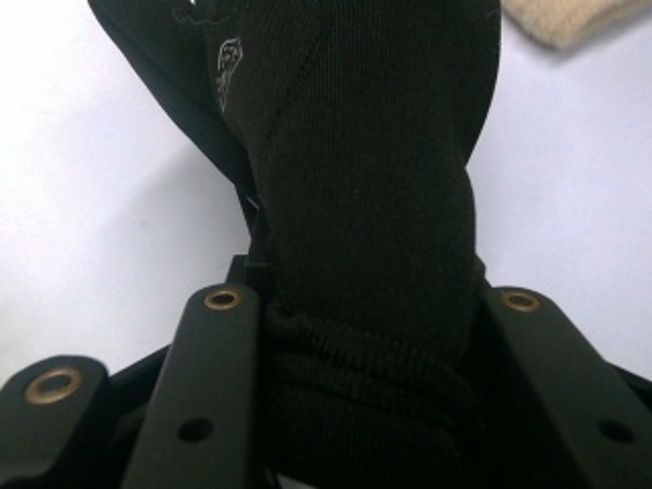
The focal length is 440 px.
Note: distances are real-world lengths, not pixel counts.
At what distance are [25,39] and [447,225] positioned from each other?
25.4 cm

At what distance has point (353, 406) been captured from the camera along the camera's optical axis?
67 mm

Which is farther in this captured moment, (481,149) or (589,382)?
(481,149)

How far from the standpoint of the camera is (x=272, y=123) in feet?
0.260

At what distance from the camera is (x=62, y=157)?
0.646 ft

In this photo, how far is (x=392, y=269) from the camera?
0.074 m

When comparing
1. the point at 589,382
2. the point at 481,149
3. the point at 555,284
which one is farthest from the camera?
the point at 481,149

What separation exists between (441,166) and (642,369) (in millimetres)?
125

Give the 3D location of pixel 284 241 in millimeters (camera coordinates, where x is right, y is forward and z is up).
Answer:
(-7, 79, 1)

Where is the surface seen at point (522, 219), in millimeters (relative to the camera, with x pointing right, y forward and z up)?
(74, 168, 10)

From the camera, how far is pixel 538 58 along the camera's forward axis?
19.2 cm

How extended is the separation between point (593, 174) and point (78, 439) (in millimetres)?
186

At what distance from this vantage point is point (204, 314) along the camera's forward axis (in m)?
0.075

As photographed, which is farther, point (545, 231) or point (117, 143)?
point (117, 143)

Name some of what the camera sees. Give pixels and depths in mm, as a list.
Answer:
- glove [365, 174]: 75 mm

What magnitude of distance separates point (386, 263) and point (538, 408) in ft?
0.099

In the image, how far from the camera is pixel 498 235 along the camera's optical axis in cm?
16.7

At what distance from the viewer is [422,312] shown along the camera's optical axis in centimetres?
7.4
